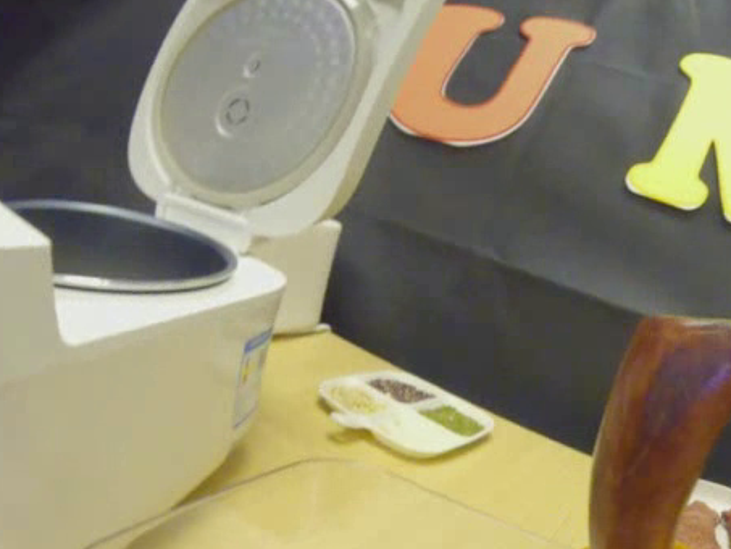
depth diff pixel (444, 160) - pixel (649, 183)	0.158 metres
proximity winner the spoon @ (659, 465) vs pixel (446, 88)	The spoon @ (659, 465)
range to pixel (347, 108)	0.361 metres
extra camera distance pixel (505, 10) compared to pixel (693, 446)	0.736 metres
pixel (313, 86) depth (from camera)	0.364 metres
